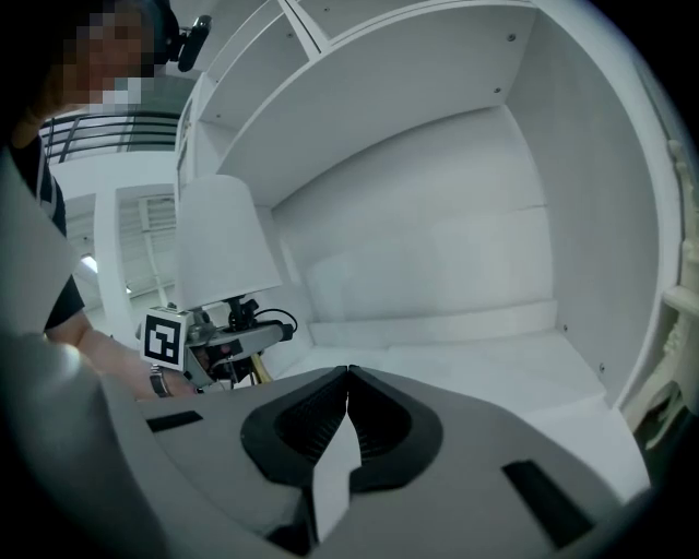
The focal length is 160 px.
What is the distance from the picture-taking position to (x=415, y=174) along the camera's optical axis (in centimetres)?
30.0

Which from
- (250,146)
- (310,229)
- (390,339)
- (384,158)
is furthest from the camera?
(310,229)

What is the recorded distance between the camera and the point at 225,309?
34.7 centimetres

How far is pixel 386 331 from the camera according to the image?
1.384 feet

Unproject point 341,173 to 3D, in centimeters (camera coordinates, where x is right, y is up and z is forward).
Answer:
(-2.3, 27.8, 37.6)

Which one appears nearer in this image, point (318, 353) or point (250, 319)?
point (250, 319)

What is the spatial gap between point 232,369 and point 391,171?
0.484 metres

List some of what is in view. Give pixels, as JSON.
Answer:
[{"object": "lamp", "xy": [224, 246]}]

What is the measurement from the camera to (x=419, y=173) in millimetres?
295

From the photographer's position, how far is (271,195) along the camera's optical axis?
1.363ft

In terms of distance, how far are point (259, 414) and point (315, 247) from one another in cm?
46.0

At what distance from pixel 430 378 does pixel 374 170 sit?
1.482 ft

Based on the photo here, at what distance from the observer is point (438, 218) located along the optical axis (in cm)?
30.5

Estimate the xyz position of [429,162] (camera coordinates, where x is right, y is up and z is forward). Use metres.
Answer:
(0.165, 0.249, 0.279)

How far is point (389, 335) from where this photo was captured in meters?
0.418

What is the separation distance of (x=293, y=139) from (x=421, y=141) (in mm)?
258

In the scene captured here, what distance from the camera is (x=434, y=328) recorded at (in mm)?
358

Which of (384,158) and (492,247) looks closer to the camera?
(492,247)
